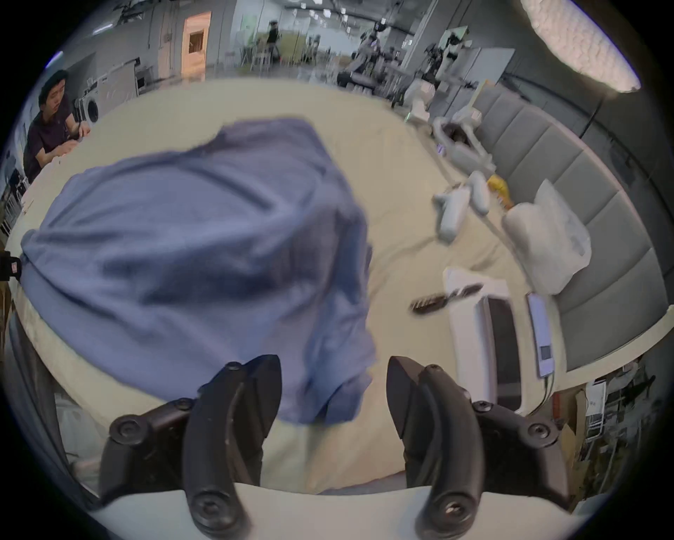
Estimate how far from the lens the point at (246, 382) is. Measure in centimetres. 6.9 cm
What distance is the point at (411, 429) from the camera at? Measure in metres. 0.067 m
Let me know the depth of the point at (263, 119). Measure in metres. 0.305 m
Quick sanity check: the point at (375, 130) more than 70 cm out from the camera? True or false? False
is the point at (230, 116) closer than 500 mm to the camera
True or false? True
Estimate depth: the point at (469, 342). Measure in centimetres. 18.7 cm
